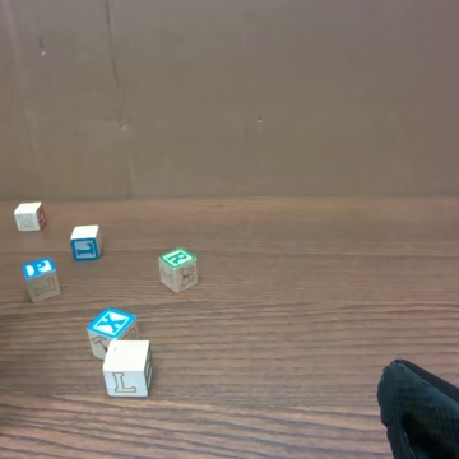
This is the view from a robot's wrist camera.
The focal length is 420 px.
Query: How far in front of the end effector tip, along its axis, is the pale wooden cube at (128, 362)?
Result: Something like 16.0 centimetres.
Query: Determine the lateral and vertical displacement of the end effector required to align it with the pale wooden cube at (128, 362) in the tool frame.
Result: It's 4.0 centimetres left and 14.2 centimetres down.
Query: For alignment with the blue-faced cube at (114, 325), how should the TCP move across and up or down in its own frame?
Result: The gripper should go 5.7 centimetres left and 13.9 centimetres down.
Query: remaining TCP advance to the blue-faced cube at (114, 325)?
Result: Looks like 19.9 centimetres.
